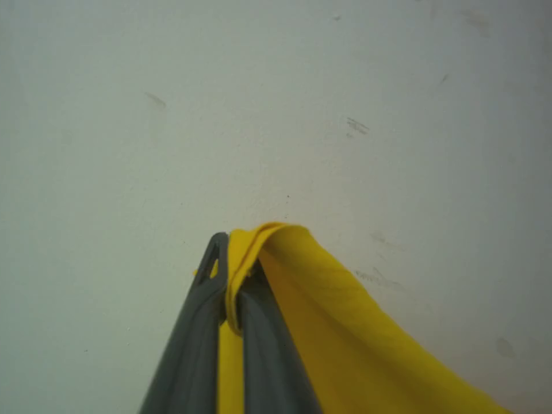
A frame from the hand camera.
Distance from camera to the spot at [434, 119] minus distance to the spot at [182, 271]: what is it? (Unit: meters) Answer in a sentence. It's 0.029 m farther away.
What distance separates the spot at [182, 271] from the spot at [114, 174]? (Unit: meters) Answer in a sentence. The distance is about 0.077 m.
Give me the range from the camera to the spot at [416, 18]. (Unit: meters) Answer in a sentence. I'd say 0.208 m.
